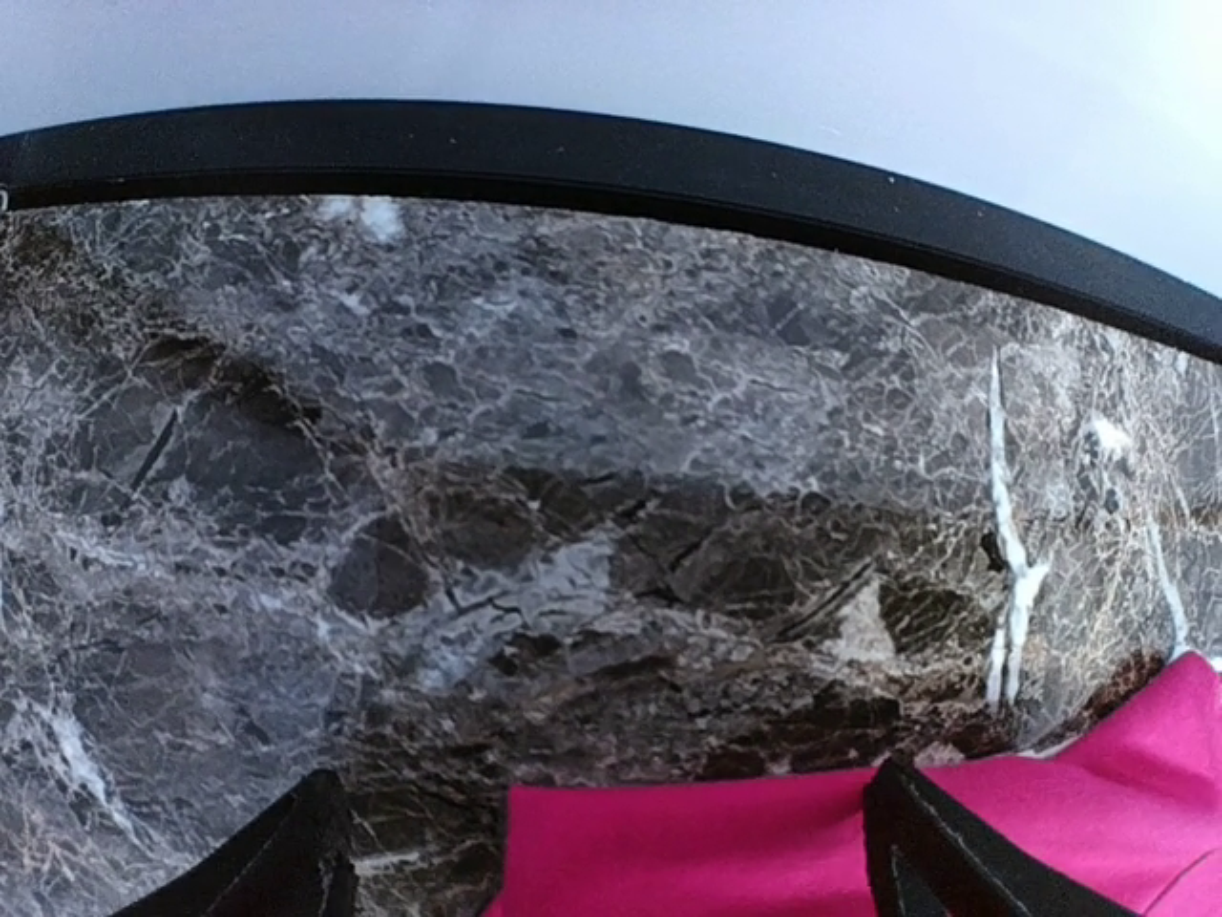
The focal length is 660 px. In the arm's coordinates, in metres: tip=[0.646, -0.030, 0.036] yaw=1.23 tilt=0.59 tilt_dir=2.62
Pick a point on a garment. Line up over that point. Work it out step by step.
Garment: pixel (638, 858)
Where the gripper would land: (604, 794)
Offset right in the picture ≈ 0.005 m
Offset up in the picture ≈ -0.012 m
Picture right, in the arm's axes = (cos(yaw), sin(yaw)) = (cos(1.23), sin(1.23)) = (0.334, 0.942)
Picture up, in the arm's axes = (-sin(yaw), cos(yaw)) = (-0.942, 0.334)
Move = offset right × picture right + offset up × picture up = 0.005 × (0.334, 0.942) + (-0.012) × (-0.942, 0.334) = (0.013, 0.001) m
Target = tip + move = (0.646, -0.030) + (0.013, 0.001) = (0.659, -0.029) m
Distance to move = √(0.013² + 0.001²) = 0.013 m
Lined up already (within 0.02 m)? 0.013 < 0.02, so yes
